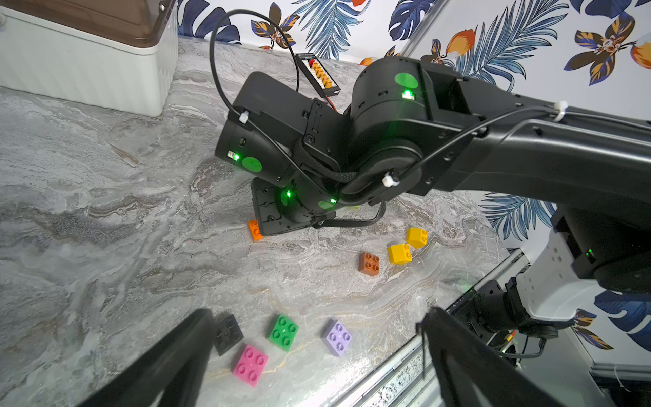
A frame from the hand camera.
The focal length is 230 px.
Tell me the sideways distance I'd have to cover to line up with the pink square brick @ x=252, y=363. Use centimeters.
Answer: left by 8.5
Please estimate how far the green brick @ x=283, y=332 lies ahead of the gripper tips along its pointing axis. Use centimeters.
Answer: 13.4
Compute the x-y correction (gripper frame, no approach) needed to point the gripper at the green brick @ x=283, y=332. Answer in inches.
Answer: left by 2.0, down by 8.4
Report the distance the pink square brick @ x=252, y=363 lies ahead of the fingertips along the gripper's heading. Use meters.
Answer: 0.101
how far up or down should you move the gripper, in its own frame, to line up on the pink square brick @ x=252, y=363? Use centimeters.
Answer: down by 21.8
